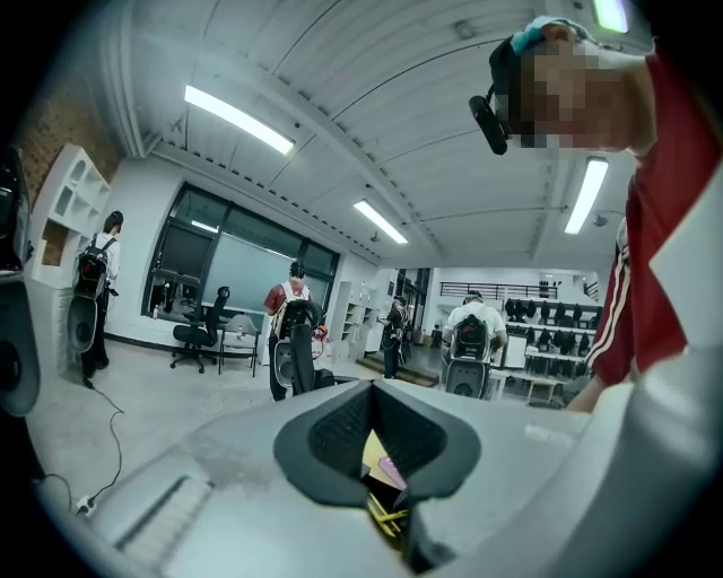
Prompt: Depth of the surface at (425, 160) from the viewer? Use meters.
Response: 1.503

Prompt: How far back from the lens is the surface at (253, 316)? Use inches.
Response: 112.3

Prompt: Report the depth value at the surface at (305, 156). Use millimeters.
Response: 1699

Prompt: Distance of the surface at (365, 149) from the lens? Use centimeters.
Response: 151.9

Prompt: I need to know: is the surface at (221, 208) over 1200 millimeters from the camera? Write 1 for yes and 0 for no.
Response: 1

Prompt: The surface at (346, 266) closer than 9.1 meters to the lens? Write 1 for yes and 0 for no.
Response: 1

